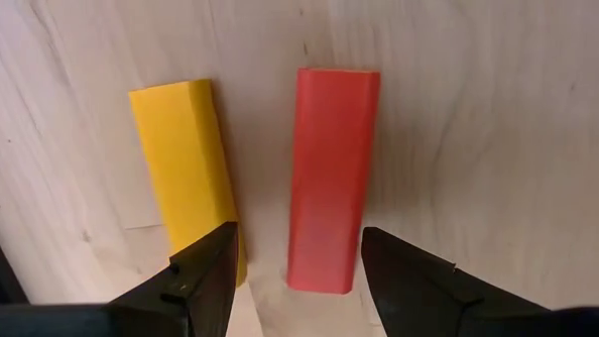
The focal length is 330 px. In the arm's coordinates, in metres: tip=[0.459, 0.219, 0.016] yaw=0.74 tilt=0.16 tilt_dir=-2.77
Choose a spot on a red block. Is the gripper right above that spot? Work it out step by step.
Red block: pixel (332, 177)
Going straight down, the gripper lands at: (309, 241)
Gap right in the picture ≈ 0.007 m
Gap up in the picture ≈ 0.024 m
Picture right, in the arm's axes = (cos(yaw), sin(yaw)) = (cos(0.74), sin(0.74)) = (0.738, 0.674)
Picture up, in the arm's axes = (-sin(yaw), cos(yaw)) = (-0.674, 0.738)
Move = gap right × picture right + gap up × picture up = 0.007 × (0.738, 0.674) + 0.024 × (-0.674, 0.738) = (-0.011, 0.022) m
Target = tip + move = (0.459, 0.219) + (-0.011, 0.022) = (0.448, 0.241) m
Distance to move = √((-0.011)² + 0.022²) = 0.025 m
Lined up (within 0.02 m)? 0.025 ≥ 0.02, so no
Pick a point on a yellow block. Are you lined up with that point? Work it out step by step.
Yellow block: pixel (188, 160)
Going straight down, the gripper lands at: (309, 241)
Gap right in the picture ≈ -0.039 m
Gap up in the picture ≈ 0.028 m
Picture right, in the arm's axes = (cos(yaw), sin(yaw)) = (cos(0.74), sin(0.74)) = (0.738, 0.674)
Picture up, in the arm's axes = (-sin(yaw), cos(yaw)) = (-0.674, 0.738)
Move = gap right × picture right + gap up × picture up = -0.039 × (0.738, 0.674) + 0.028 × (-0.674, 0.738) = (-0.048, -0.006) m
Target = tip + move = (0.459, 0.219) + (-0.048, -0.006) = (0.411, 0.213) m
Distance to move = √((-0.048)² + (-0.006)²) = 0.048 m
Lined up (within 0.02 m)? 0.048 ≥ 0.02, so no
